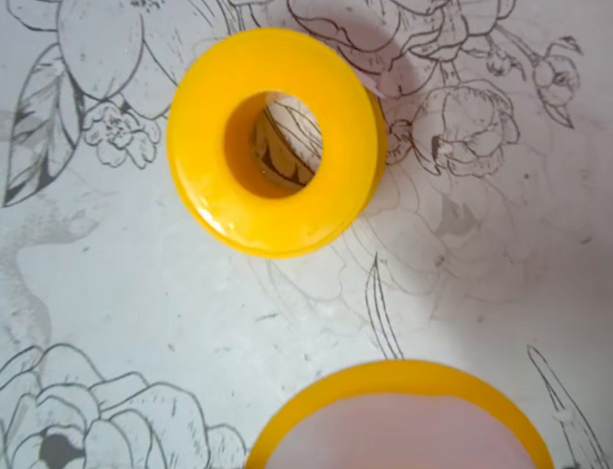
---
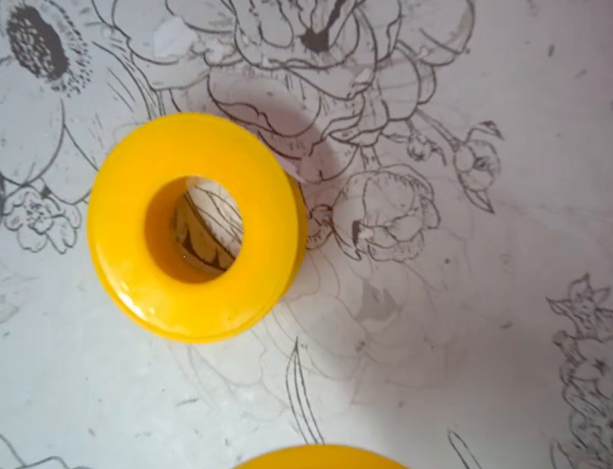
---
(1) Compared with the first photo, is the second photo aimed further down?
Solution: no
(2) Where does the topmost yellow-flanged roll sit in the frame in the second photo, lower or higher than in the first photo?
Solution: lower
